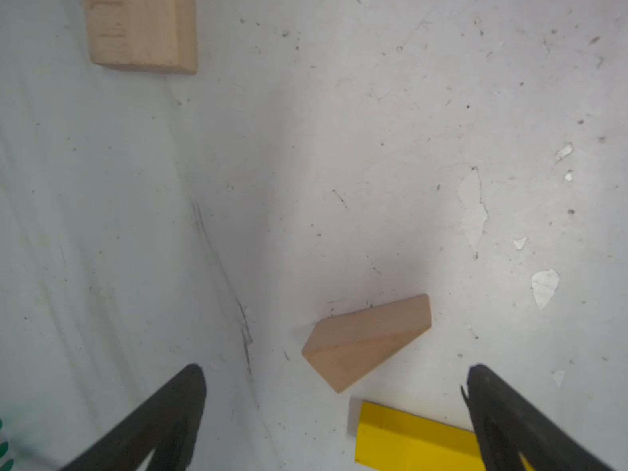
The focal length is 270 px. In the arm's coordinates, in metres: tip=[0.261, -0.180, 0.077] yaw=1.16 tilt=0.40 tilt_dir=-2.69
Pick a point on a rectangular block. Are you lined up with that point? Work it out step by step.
Rectangular block: at (141, 25)
Spot straight below the gripper: (369, 307)
Gap right in the picture ≈ -0.118 m
Gap up in the picture ≈ 0.135 m
Picture right, in the arm's axes = (cos(yaw), sin(yaw)) = (cos(1.16), sin(1.16)) = (0.399, 0.917)
Picture up, in the arm's axes = (-sin(yaw), cos(yaw)) = (-0.917, 0.399)
Move = gap right * picture right + gap up * picture up = -0.118 * (0.399, 0.917) + 0.135 * (-0.917, 0.399) = (-0.171, -0.054) m
Target = tip + move = (0.261, -0.180) + (-0.171, -0.054) = (0.090, -0.234) m
Distance to move = sqrt((-0.171)^2 + (-0.054)^2) = 0.179 m
Lined up (within 0.02 m)? 0.179 >= 0.02, so no
